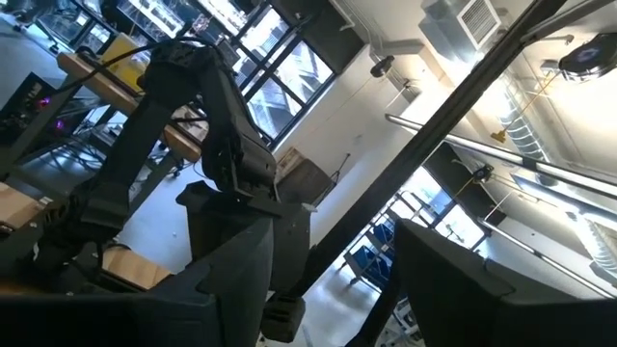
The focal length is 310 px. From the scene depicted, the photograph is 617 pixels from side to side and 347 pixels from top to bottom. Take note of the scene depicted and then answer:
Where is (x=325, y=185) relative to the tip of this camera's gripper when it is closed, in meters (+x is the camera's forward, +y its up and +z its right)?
(3.438, -0.083, 0.158)

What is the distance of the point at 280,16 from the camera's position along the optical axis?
4028mm

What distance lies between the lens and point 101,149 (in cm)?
231.0

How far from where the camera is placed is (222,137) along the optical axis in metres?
0.334

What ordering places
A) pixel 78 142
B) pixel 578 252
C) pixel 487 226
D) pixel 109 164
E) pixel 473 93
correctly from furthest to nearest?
pixel 487 226 > pixel 578 252 > pixel 78 142 > pixel 473 93 > pixel 109 164

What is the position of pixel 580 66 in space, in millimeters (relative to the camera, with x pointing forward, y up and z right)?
(2140, 759, 1874)

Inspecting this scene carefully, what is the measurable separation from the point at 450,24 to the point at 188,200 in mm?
2907

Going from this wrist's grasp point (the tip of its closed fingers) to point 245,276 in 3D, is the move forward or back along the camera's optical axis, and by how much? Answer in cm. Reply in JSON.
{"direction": "back", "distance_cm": 4.0}

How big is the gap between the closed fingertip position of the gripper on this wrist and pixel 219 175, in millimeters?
227

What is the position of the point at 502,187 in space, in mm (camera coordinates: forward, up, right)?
(4864, -172, 3018)

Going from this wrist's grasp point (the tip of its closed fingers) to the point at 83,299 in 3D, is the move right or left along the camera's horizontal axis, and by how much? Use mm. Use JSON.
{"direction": "left", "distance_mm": 35}

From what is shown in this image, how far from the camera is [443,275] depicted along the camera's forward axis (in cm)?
7.4

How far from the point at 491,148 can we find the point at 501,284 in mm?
3441

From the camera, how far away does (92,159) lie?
219.1 cm

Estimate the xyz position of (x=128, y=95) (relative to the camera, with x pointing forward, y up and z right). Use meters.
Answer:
(1.569, 0.408, -0.921)

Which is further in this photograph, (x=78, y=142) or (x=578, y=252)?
(x=578, y=252)

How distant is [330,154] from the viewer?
460.6 centimetres

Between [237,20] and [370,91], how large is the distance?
2051 millimetres

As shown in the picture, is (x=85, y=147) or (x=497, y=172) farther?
(x=497, y=172)

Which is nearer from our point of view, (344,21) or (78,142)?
(78,142)

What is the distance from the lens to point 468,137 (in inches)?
143.93

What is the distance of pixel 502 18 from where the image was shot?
267.3cm

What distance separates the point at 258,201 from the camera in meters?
0.305

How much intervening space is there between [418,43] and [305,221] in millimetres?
4069

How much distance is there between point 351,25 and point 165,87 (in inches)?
177.89

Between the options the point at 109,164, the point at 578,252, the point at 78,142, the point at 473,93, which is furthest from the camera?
the point at 578,252

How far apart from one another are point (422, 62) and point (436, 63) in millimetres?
163
